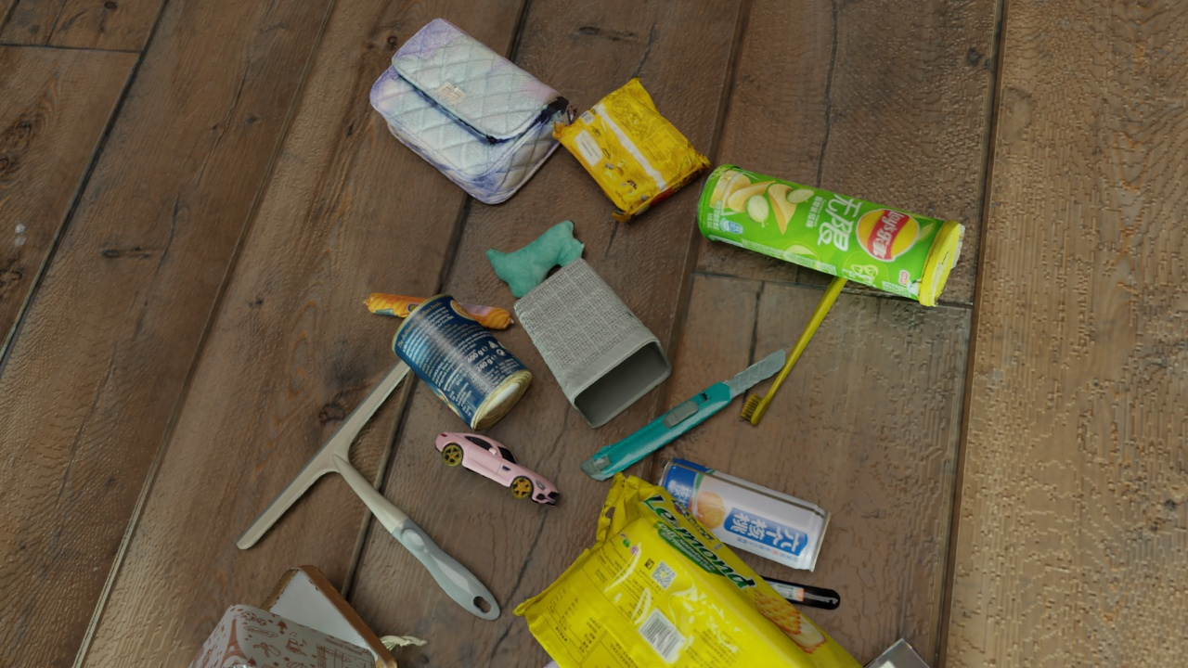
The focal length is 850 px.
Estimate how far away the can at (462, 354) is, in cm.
77.5
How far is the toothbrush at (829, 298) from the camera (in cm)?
75.2
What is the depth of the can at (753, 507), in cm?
69.1
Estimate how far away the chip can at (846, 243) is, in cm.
73.8
